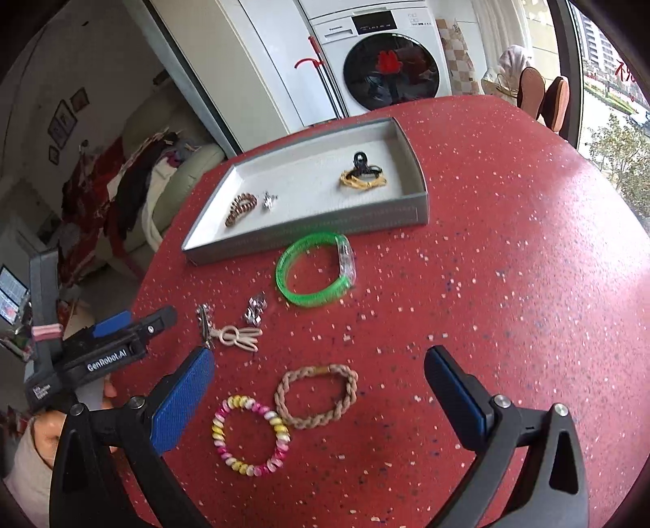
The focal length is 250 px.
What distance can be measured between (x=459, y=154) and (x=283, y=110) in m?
1.00

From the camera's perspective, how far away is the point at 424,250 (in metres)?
0.20

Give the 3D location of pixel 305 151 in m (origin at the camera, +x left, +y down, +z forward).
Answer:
(0.020, -0.205, 0.371)

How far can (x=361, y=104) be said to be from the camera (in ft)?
3.50

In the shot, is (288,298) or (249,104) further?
(249,104)

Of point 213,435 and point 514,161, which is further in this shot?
point 514,161

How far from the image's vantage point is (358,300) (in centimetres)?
19.7

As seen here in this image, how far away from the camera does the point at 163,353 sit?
24.5 cm

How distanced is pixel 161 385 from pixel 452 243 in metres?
0.22

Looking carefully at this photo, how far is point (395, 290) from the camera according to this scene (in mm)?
189

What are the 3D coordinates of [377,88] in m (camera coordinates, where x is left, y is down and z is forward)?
(-0.300, -0.958, 0.974)

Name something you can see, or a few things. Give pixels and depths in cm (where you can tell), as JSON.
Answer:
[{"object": "pink-and-yellow coil bracelet", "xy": [250, 432]}, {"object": "green bangle", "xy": [315, 267]}, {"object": "beige looped hairpin", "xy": [239, 337], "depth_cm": 21.2}, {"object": "braided tan bracelet", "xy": [317, 396]}, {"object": "small silver charm", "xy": [254, 310], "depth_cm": 22.1}]

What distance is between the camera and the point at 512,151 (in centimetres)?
22.9

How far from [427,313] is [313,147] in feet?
1.04

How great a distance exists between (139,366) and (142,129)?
5.660 feet

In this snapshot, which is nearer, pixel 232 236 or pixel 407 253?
pixel 407 253

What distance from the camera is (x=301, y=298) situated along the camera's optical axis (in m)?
0.20

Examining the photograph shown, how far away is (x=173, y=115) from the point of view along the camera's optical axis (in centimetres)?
111.4
